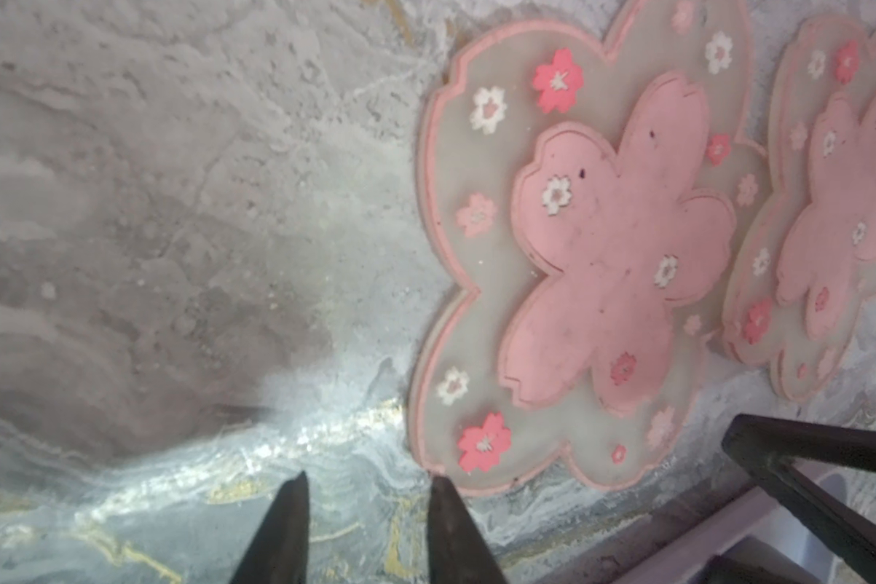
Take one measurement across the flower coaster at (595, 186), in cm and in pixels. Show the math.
Actual span ≈ 12.9 cm
Edge pixels: (584, 481), (599, 42)
Span in pixels = √((599 − 584)² + (481 − 42)²) = 439 px
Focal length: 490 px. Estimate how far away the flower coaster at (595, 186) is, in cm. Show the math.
Depth = focal length × actual span / span in pixels = 490 × 12.9 / 439 = 14.4 cm
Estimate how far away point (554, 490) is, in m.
0.158
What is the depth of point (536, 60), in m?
0.118
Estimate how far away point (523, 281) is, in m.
0.132
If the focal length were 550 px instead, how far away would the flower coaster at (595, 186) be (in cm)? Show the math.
Depth = focal length × actual span / span in pixels = 550 × 12.9 / 439 = 16.2 cm
